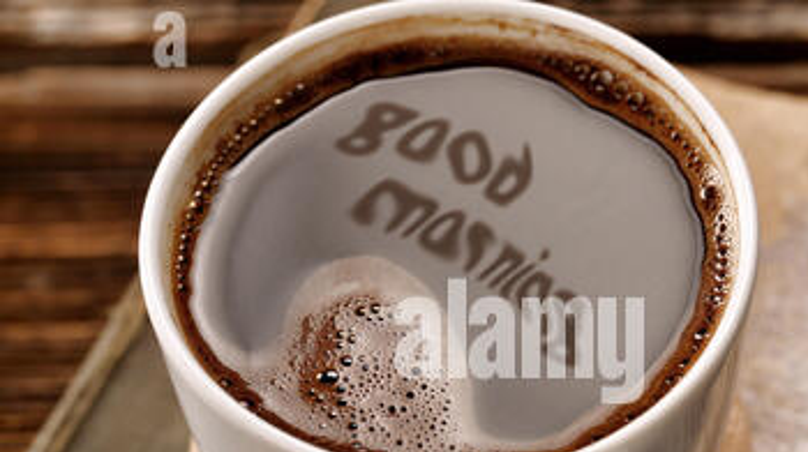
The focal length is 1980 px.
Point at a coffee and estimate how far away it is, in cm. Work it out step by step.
Position in the image: (451, 236)
Opposite edges: (174, 277), (732, 227)
Apparent size = sqrt((732 - 174)^2 + (277 - 227)^2) = 560 px
True size ≈ 8.4 cm
Distance from the camera = focal length * true size / apparent size = 1980 * 8.4 / 560 = 29.7 cm
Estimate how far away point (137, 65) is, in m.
0.410
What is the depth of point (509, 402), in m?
0.284
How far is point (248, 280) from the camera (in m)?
0.293
